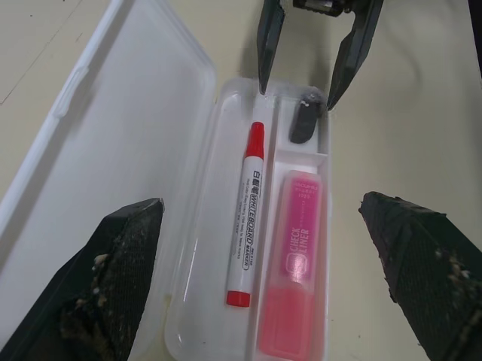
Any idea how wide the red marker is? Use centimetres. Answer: about 1.4 cm
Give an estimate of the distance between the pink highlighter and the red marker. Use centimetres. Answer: about 5.3 cm
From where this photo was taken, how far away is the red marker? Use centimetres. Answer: about 18.6 cm
